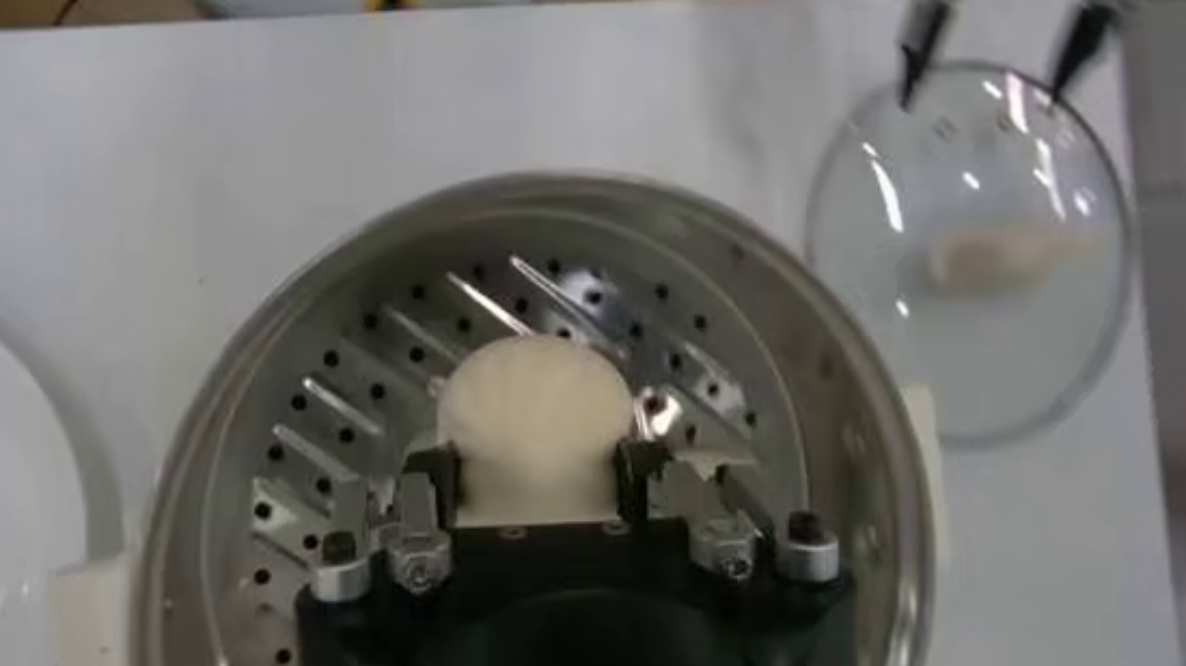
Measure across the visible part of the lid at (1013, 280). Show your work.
Actual span ≈ 28.2 cm
Edge pixels: (877, 95), (1090, 383)
Span in pixels = √((1090 - 877)² + (383 - 95)²) = 358 px
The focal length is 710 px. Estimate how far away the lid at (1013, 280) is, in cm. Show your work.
Depth = focal length × actual span / span in pixels = 710 × 28.2 / 358 = 55.9 cm
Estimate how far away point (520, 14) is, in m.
0.471
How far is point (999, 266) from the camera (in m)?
0.489
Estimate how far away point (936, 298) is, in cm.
52.4
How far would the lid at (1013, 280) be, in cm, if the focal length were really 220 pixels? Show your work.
Depth = focal length × actual span / span in pixels = 220 × 28.2 / 358 = 17.3 cm
